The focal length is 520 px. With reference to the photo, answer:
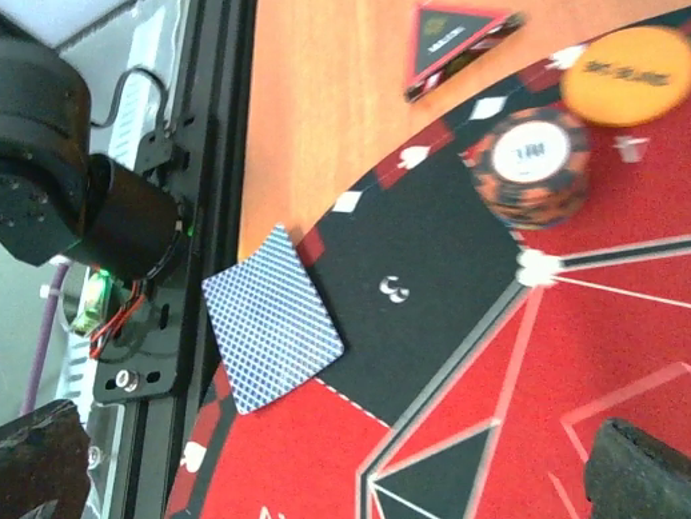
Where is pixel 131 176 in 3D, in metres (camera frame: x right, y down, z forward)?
(-0.121, -0.047, 0.291)

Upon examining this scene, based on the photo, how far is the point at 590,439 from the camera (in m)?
0.183

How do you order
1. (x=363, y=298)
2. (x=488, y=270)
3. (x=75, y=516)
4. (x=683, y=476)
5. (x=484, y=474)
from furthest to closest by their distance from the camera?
(x=363, y=298)
(x=488, y=270)
(x=484, y=474)
(x=75, y=516)
(x=683, y=476)

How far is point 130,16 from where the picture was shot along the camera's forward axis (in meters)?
0.492

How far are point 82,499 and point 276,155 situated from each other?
0.826 ft

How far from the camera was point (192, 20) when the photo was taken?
432 millimetres

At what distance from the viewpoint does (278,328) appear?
0.871ft

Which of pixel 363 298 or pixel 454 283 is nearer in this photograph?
pixel 454 283

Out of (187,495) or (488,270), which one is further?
(187,495)

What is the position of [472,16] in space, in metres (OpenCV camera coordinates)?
(0.066, -0.127, 0.271)

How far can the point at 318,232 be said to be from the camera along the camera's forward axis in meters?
0.278

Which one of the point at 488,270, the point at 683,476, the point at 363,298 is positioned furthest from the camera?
the point at 363,298

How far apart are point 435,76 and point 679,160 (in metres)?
0.123

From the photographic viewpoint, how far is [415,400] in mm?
219

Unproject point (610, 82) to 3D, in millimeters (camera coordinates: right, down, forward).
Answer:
(114, -76, 224)

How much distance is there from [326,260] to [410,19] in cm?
15.6

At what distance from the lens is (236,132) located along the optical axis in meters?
0.359

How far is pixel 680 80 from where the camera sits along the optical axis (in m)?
0.209

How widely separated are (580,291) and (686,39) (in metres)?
0.118

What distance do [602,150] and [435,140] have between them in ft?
0.254

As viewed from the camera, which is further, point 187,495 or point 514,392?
point 187,495

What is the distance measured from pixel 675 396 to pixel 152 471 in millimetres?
244

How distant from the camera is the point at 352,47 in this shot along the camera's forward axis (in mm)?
323
